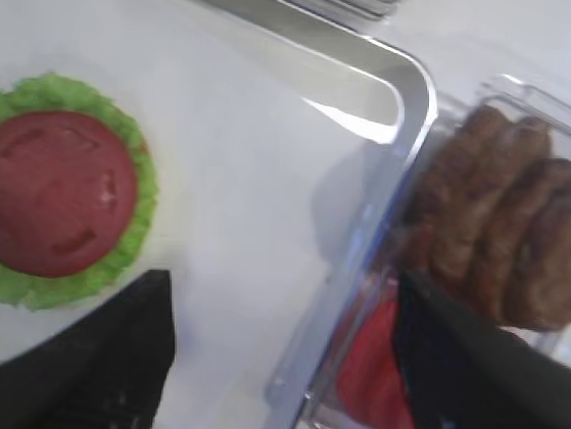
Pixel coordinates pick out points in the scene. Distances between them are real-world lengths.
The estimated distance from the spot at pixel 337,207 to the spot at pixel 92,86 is 151 mm.
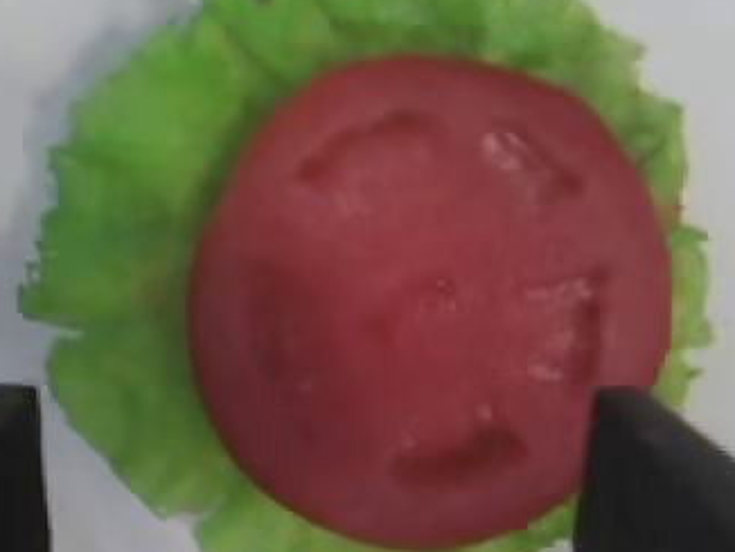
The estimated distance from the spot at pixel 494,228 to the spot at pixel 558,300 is 16 mm.
